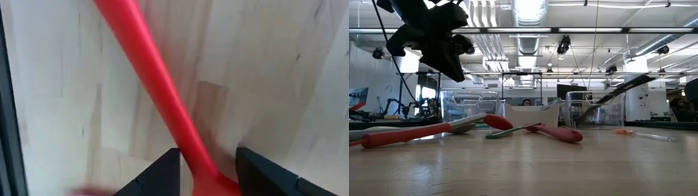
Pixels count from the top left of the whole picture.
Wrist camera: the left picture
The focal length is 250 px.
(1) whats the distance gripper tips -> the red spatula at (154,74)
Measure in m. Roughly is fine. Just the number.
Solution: 0.05
